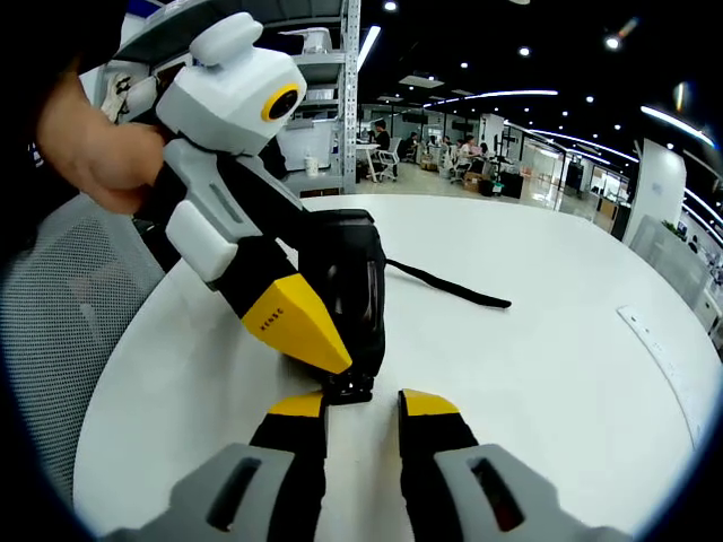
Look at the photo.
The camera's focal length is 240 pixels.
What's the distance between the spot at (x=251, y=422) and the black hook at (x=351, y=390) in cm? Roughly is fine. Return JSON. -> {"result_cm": 6}
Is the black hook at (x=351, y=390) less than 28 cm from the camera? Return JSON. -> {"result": true}
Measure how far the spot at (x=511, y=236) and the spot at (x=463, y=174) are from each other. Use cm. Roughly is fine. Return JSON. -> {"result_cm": 455}
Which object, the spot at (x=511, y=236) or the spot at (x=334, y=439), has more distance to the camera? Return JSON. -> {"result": "spot at (x=511, y=236)"}
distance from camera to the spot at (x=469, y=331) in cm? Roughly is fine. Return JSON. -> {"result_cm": 17}
